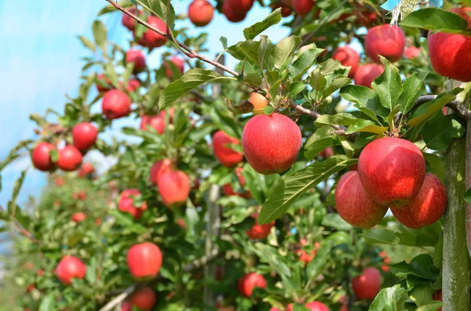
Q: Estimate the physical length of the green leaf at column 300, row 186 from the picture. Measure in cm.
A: 13.5
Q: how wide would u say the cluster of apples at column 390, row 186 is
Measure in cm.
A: 12.2
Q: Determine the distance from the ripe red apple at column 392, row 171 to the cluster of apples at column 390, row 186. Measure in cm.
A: 1.8
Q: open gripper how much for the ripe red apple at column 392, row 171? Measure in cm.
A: 7.6
